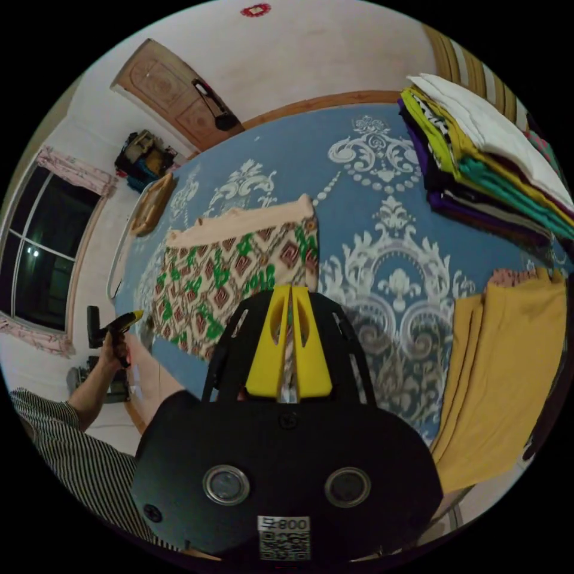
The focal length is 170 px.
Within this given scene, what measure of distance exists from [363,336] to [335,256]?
0.179m

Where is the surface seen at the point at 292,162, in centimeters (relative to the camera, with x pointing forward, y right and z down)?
(48.2, 1.2, -45.0)

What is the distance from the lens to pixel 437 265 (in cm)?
25.8

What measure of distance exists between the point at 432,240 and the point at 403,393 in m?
0.317

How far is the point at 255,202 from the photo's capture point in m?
0.507

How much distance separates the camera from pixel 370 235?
32.9cm

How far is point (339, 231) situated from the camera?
36.2cm

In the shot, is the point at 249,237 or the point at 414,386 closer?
the point at 414,386

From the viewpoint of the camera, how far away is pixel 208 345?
17.23 inches

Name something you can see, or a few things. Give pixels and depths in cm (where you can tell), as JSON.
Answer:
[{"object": "blue bedcover", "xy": [382, 179], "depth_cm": 34.2}, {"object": "mustard cloth", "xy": [509, 371]}, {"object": "patterned short sleeve", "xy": [230, 269], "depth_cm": 46.1}]

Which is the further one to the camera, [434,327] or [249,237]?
[249,237]

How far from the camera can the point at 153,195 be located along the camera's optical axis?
2.978ft

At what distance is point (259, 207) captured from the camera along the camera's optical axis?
1.612 feet

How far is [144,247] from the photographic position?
2.936ft

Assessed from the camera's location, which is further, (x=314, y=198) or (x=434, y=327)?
(x=314, y=198)

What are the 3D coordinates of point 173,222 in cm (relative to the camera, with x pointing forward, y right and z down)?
(75.8, -64.6, -38.6)

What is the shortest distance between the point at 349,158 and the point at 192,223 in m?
0.682

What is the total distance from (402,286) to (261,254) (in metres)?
0.331
